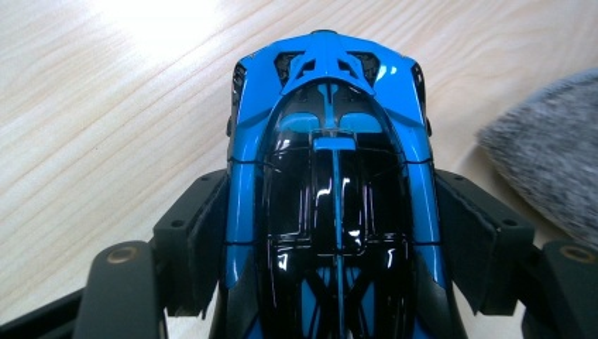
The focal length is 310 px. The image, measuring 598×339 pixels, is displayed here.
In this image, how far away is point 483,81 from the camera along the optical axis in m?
0.16

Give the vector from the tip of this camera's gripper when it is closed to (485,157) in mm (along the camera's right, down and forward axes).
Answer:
(78, -13, 29)

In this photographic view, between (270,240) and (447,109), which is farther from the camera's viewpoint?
(447,109)

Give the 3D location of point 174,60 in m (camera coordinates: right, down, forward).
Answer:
(-0.067, -0.059, 0.163)

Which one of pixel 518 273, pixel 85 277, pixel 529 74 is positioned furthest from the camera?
pixel 529 74

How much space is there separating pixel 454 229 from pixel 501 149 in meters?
0.08

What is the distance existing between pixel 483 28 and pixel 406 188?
0.488ft

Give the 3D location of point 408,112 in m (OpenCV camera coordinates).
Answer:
(0.032, -0.017, 0.089)

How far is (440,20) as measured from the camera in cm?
17.7

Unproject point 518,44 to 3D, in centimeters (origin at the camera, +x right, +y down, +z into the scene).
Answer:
(12.3, -7.0, 17.0)

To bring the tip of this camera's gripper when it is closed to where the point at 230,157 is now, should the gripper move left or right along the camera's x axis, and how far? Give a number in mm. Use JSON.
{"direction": "left", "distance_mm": 29}

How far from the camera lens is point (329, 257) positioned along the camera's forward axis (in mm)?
74

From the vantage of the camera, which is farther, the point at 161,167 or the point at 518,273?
the point at 161,167

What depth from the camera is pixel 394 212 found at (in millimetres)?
78

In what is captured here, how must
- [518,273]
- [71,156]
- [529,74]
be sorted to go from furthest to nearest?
[529,74]
[71,156]
[518,273]

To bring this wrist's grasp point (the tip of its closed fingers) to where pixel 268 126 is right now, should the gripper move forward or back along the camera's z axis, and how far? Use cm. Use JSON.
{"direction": "back", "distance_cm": 2.6}

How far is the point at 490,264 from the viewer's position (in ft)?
0.21

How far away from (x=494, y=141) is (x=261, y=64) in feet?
0.37

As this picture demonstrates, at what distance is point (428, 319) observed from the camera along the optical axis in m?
0.07

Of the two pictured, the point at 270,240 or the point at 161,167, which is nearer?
the point at 270,240

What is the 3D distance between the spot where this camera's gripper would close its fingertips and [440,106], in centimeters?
8.3

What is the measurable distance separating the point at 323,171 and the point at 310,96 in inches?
1.02

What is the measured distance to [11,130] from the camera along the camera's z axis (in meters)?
0.14

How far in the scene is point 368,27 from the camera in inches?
6.85

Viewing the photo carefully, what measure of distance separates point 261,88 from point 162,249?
54 mm

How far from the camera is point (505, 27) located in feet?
0.57

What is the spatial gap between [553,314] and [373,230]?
36 millimetres
